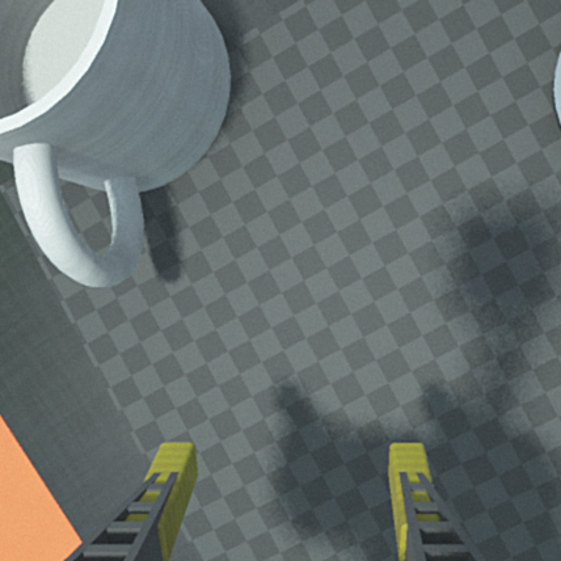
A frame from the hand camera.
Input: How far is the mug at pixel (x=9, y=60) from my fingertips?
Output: 18.2 cm
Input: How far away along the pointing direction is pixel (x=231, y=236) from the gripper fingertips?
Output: 9.9 cm
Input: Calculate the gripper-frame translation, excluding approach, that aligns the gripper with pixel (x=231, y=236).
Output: left: 2.9 cm, up: 2.6 cm
